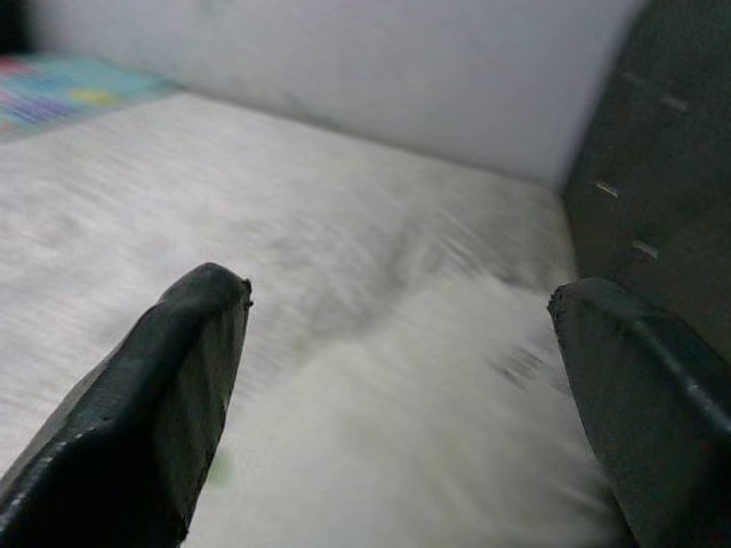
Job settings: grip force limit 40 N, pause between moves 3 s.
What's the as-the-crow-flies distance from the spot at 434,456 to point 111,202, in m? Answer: 0.763
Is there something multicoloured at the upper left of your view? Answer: Yes, there is a colourful patterned item at the upper left.
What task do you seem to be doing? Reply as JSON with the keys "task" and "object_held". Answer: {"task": "moving the open gripper over a pale, soft-looking surface; the exact goal is unclear", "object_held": null}
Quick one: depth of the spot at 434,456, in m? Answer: 0.326
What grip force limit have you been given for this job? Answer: 40 N
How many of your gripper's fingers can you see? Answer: You can see two gripper fingers.
